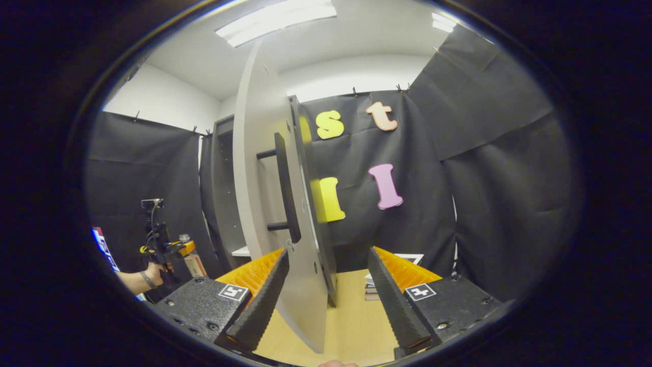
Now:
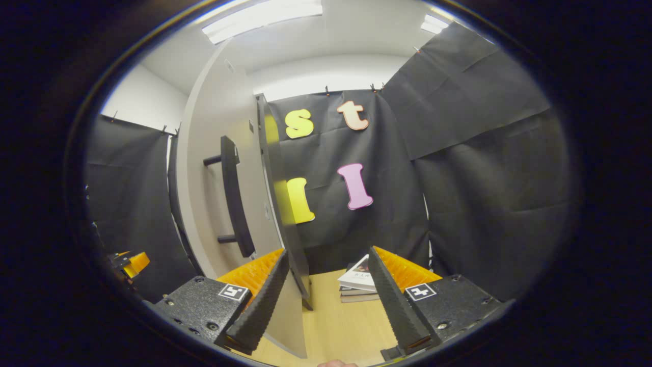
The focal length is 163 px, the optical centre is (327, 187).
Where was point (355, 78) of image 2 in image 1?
[381, 79]
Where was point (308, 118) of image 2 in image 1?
[338, 119]
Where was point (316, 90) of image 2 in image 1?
[343, 91]
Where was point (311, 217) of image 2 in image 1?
[342, 216]
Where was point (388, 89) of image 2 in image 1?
[414, 89]
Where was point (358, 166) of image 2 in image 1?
[389, 166]
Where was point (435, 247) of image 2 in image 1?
[460, 248]
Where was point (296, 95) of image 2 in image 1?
[325, 96]
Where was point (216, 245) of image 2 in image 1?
[266, 234]
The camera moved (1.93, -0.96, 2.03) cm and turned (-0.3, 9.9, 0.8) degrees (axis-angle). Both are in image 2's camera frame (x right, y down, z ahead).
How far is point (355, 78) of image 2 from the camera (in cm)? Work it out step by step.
Same point in image 1: (381, 79)
Lens distortion: too large to triangulate
Estimated depth ≈ 103.0 cm
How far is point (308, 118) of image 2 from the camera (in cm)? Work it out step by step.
Same point in image 1: (338, 119)
Lens distortion: too large to triangulate
Estimated depth ≈ 98.9 cm
